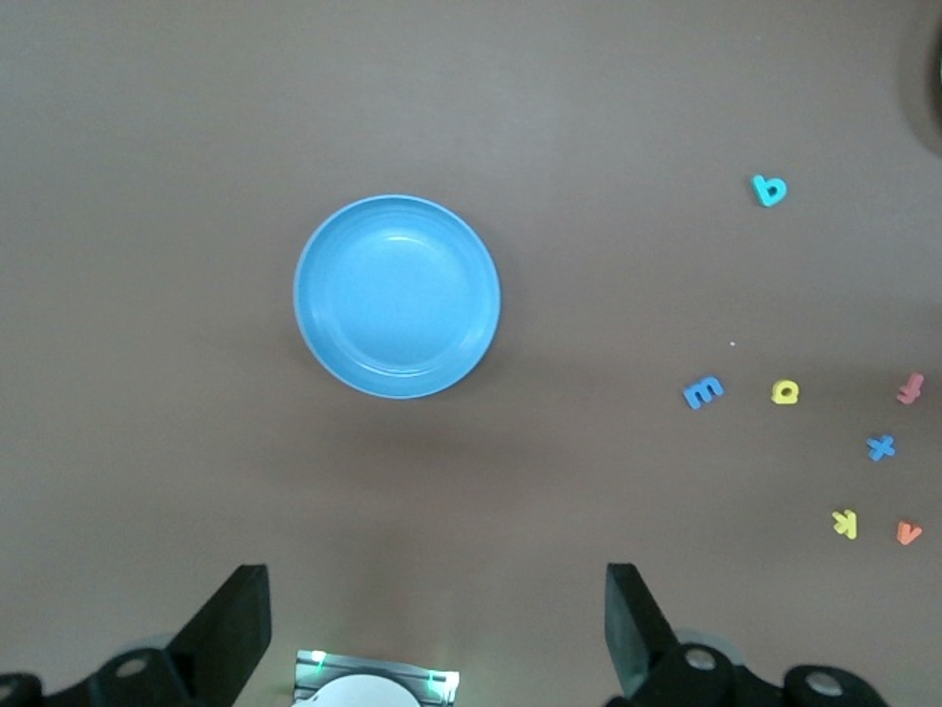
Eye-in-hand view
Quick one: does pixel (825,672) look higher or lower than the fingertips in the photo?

Lower.

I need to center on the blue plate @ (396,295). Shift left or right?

Left.

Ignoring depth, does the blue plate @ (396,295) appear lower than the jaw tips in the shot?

No.

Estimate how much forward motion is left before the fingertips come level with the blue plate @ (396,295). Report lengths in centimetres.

41.2 centimetres.

